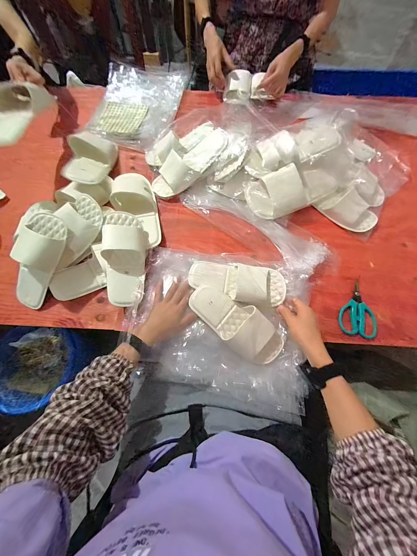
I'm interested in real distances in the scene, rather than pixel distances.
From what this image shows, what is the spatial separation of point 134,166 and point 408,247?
0.84 meters

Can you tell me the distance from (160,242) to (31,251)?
279mm

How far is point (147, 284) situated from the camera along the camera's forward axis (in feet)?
1.71

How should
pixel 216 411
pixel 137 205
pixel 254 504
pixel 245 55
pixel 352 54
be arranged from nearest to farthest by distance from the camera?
pixel 254 504 < pixel 216 411 < pixel 137 205 < pixel 245 55 < pixel 352 54

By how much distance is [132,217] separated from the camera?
531 mm

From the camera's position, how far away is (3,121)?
52.2 cm

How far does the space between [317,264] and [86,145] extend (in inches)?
28.92

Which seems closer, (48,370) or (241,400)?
(241,400)

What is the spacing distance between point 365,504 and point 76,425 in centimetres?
36.5

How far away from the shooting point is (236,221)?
58.8 centimetres

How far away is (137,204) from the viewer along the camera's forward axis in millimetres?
564

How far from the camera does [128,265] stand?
51.1cm

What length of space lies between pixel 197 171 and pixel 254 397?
0.59m

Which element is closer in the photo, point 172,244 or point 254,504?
point 254,504

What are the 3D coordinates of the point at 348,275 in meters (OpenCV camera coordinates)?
(0.356, -0.007, 0.537)

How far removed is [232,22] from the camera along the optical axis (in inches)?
30.43

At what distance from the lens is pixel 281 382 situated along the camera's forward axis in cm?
44.8

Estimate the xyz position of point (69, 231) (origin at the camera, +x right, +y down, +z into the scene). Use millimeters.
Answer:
(-313, -104, 476)

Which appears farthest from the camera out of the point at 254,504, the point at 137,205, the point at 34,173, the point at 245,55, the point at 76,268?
the point at 245,55

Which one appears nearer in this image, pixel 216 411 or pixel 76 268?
pixel 216 411

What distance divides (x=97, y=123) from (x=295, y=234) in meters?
0.76

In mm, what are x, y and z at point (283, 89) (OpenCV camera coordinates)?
(254, -639, 714)

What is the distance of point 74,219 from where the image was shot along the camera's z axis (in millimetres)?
479
